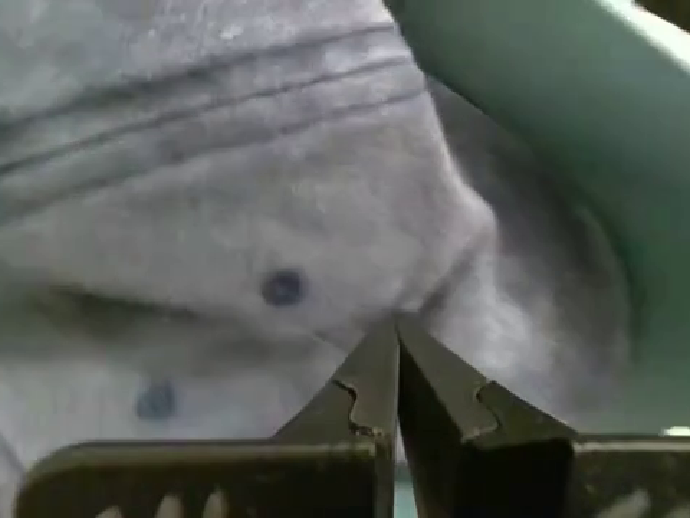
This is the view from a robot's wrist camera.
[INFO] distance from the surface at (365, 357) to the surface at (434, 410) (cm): 1.7
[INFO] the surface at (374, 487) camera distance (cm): 3.6
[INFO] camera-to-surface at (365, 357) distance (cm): 8.4
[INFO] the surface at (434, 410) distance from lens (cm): 7.1
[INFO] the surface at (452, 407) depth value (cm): 6.5
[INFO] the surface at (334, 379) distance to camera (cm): 7.5
